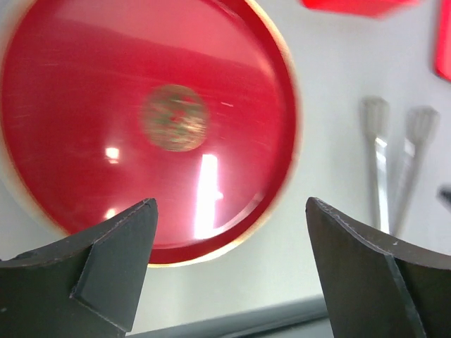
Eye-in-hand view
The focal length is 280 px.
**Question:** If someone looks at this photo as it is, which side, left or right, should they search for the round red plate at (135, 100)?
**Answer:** Left.

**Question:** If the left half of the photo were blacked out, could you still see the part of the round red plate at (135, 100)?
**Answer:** No.

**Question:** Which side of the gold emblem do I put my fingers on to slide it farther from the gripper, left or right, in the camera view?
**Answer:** Right.

